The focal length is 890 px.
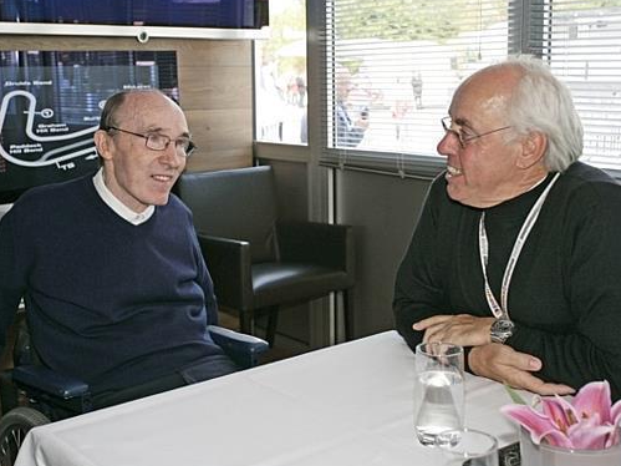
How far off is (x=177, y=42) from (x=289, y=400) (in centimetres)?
283

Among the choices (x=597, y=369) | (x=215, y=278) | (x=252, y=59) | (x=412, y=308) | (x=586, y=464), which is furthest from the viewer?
(x=252, y=59)

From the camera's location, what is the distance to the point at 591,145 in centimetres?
321

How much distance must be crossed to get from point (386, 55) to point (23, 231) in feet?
7.04

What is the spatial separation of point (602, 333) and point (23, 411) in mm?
1275

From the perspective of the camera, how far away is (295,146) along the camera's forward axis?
4418mm

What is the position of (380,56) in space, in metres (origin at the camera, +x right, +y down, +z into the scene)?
(0.31, -0.78, 3.96)

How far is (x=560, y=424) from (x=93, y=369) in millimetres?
1422

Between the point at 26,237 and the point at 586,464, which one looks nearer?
the point at 586,464

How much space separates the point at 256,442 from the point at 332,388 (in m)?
0.29

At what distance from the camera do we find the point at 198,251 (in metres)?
2.56

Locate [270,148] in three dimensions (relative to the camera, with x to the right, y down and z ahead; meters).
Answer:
(-0.20, -0.43, 4.53)

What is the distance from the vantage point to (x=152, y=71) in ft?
13.1

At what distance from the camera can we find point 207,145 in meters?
4.39

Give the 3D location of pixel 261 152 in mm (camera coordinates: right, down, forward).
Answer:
(-250, -414, 4589)

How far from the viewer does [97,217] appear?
7.60ft

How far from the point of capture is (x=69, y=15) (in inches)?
144

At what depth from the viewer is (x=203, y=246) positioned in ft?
12.3

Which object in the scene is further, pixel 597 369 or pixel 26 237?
pixel 26 237

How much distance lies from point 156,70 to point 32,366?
210 centimetres

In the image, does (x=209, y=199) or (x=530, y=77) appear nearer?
(x=530, y=77)

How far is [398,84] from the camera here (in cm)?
390

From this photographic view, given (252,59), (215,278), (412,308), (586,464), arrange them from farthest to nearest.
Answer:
(252,59) → (215,278) → (412,308) → (586,464)
